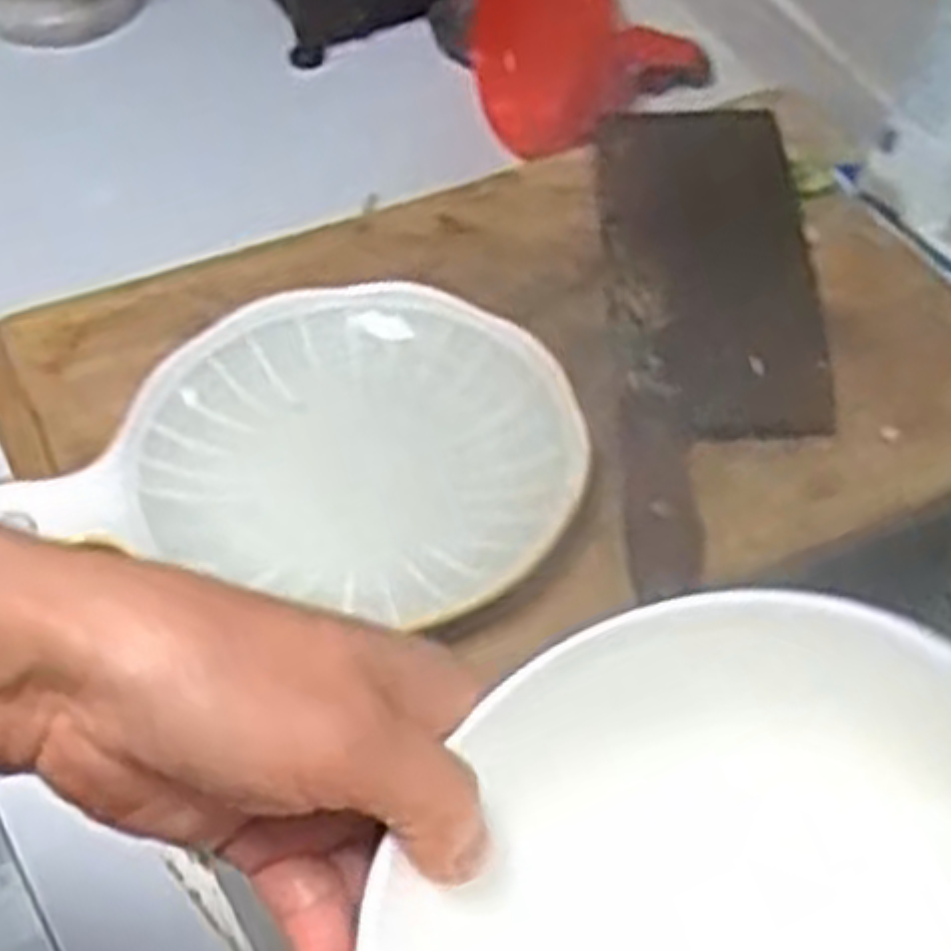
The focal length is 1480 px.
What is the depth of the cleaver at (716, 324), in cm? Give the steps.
Opposite edges: (653, 114), (691, 592)
Actual size ≈ 22.2 cm
Apparent size = √((691 - 653)² + (592 - 114)²) = 480 px
Distance from the camera = focal length × actual size / apparent size = 1480 × 22.2 / 480 = 68.5 cm
